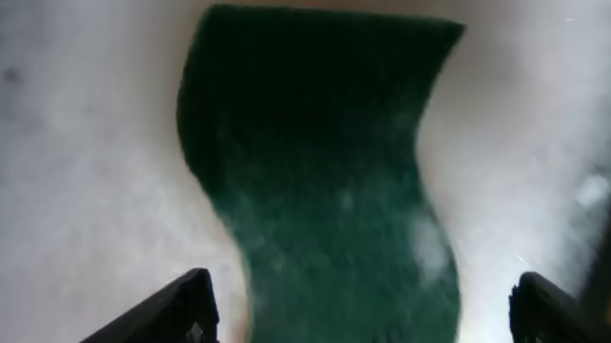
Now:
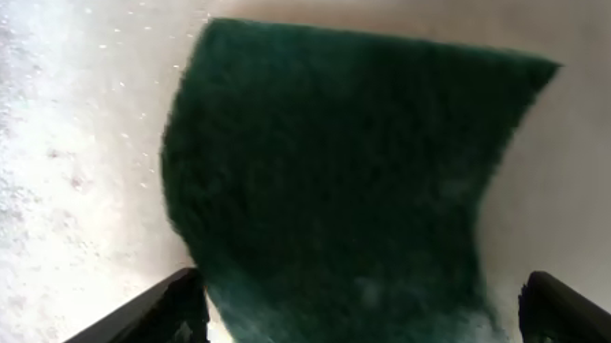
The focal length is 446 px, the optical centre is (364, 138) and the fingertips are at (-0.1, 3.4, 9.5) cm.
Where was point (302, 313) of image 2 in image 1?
[298, 221]
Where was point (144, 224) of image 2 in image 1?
[170, 162]
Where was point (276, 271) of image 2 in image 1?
[276, 192]
